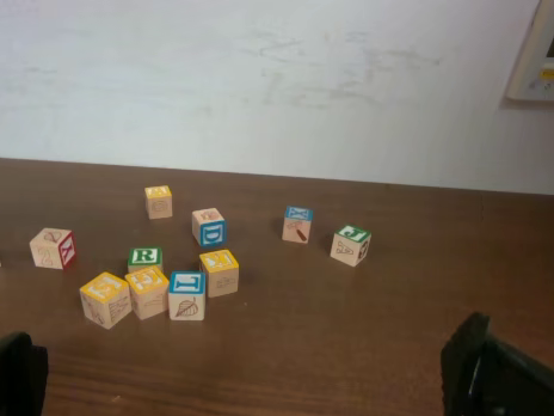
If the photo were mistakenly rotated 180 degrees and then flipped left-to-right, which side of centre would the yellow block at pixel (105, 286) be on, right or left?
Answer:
left
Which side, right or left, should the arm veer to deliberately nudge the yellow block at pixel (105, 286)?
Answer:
left
